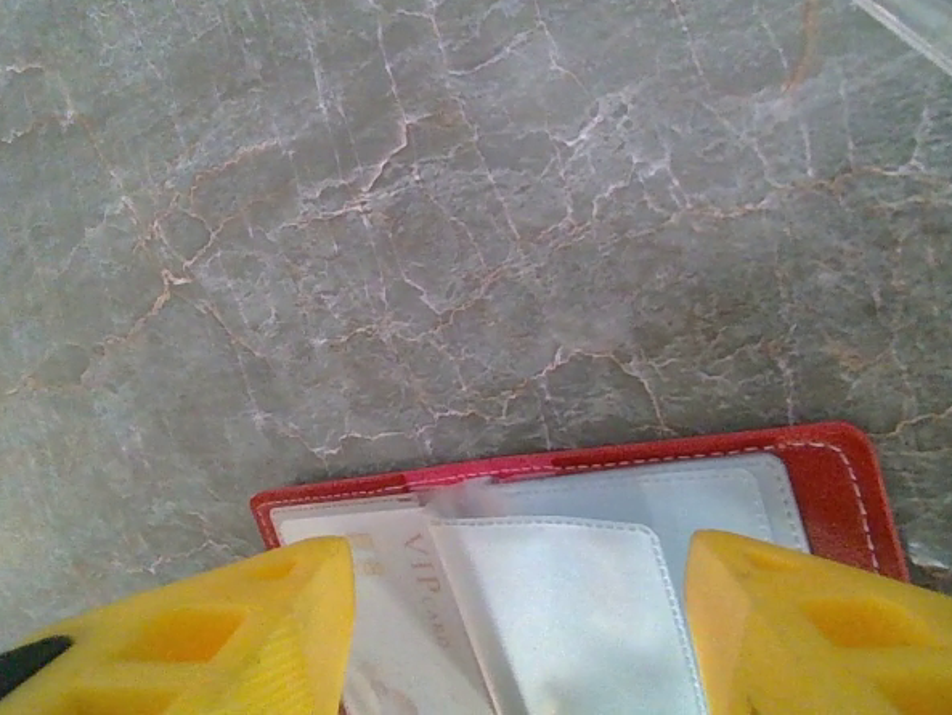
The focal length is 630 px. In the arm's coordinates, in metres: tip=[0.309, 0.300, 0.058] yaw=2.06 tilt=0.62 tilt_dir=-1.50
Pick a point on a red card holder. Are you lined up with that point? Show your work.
Red card holder: pixel (830, 458)
Where the gripper would land if it went straight down: (612, 474)
Gap right in the image ≈ 0.037 m
Gap up in the image ≈ 0.011 m
Image right, in the arm's axes = (cos(yaw), sin(yaw)) = (cos(2.06), sin(2.06)) = (-0.470, 0.883)
Image up, in the arm's axes = (-sin(yaw), cos(yaw)) = (-0.883, -0.470)
Move = gap right × image right + gap up × image up = 0.037 × (-0.470, 0.883) + 0.011 × (-0.883, -0.470) = (-0.027, 0.028) m
Target = tip + move = (0.309, 0.300) + (-0.027, 0.028) = (0.282, 0.328) m
Length of the move = √((-0.027)² + 0.028²) = 0.039 m
Lined up (within 0.02 m)? 0.039 ≥ 0.02, so no
